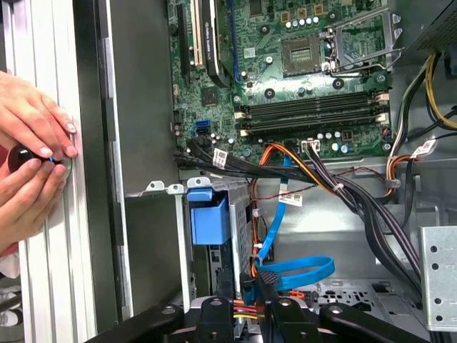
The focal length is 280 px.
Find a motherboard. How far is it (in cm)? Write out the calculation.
Location: (262, 78)
Endpoints: (173, 81), (389, 79)
Span in pixels = √((389 - 173)² + (81 - 79)²) = 216 px
Actual span ≈ 24.7 cm
Depth = focal length · actual span / span in pixels = 280 · 24.7 / 216 = 32.0 cm
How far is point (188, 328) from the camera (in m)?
0.104
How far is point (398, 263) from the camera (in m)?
0.201
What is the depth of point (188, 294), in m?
0.208
